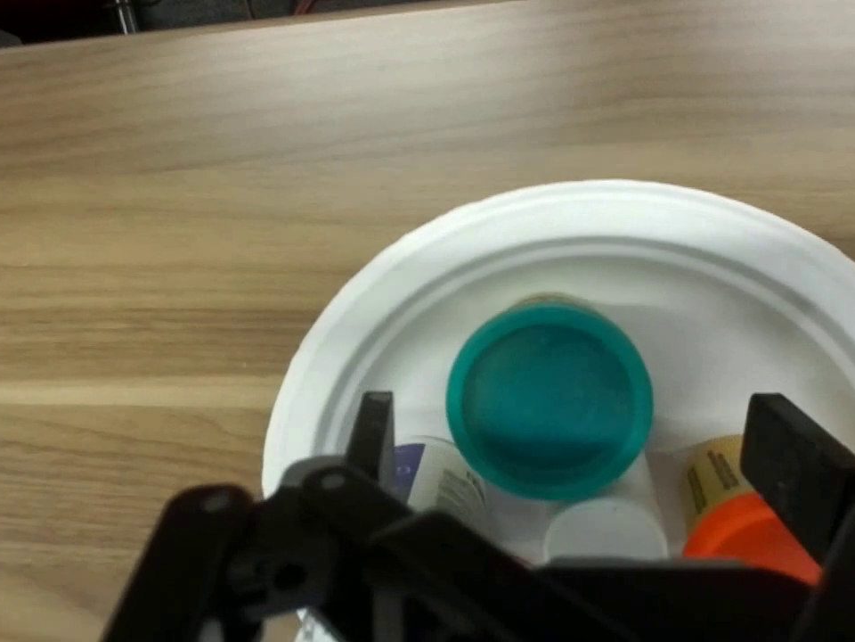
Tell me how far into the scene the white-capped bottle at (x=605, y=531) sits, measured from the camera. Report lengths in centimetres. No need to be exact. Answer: It's roughly 16 centimetres from the lens.
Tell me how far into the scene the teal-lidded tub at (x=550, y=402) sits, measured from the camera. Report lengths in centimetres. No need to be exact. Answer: It's roughly 16 centimetres from the lens.
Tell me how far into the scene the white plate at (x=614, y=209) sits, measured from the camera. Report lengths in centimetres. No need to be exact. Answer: It's roughly 18 centimetres from the lens.
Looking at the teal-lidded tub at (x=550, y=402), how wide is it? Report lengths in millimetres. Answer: Something like 50 millimetres.
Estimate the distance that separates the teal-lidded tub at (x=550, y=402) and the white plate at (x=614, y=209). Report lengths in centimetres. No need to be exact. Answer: approx 6 centimetres
